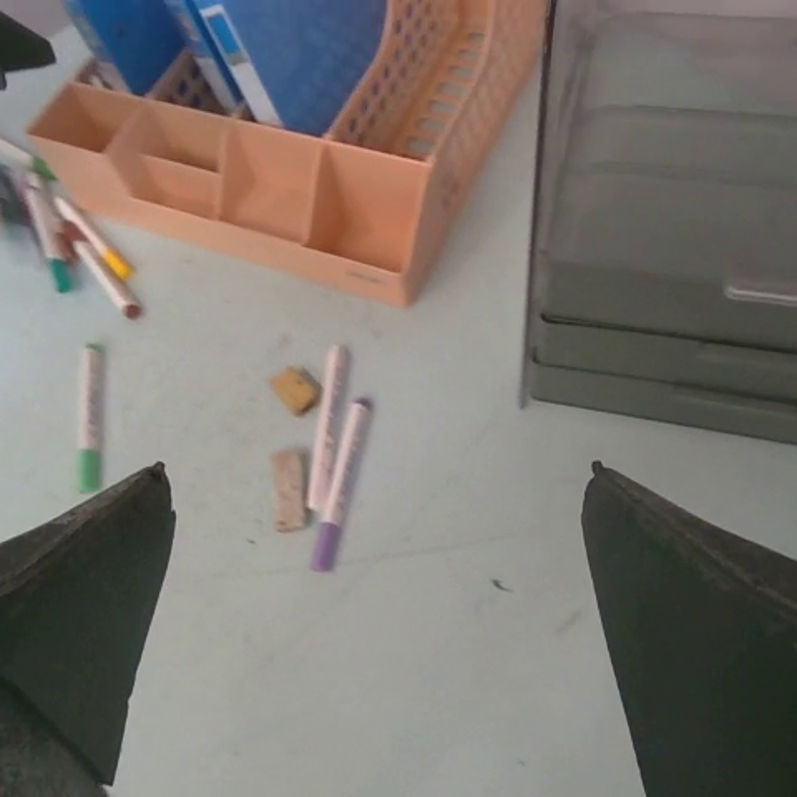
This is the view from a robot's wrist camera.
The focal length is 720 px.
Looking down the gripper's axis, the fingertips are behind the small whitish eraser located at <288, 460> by 19.2 cm.
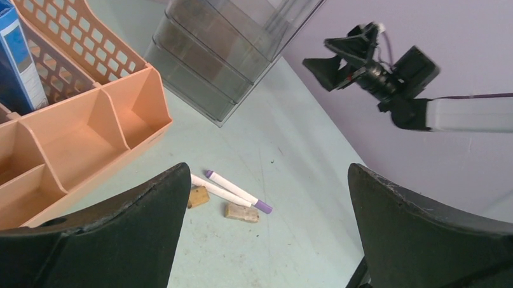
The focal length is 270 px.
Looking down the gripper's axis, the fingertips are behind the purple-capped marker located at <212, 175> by 13.6 cm.
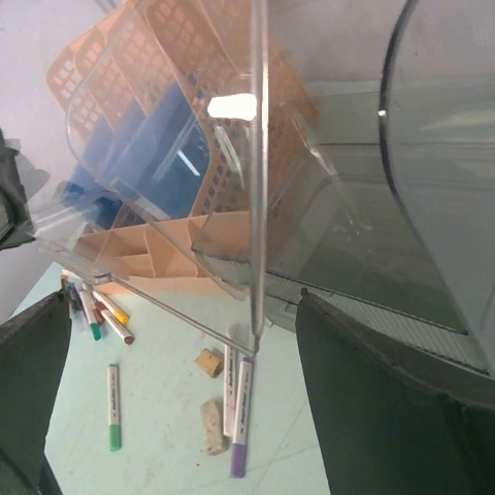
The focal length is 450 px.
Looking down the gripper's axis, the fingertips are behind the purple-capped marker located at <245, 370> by 11.9 cm.
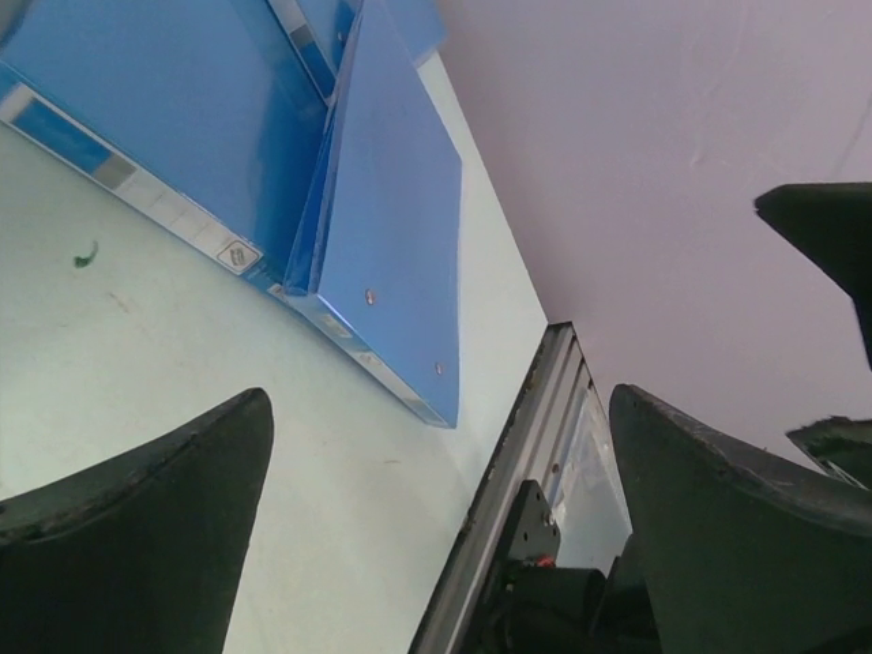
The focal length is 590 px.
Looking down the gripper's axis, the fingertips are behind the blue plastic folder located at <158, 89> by 13.4 cm.
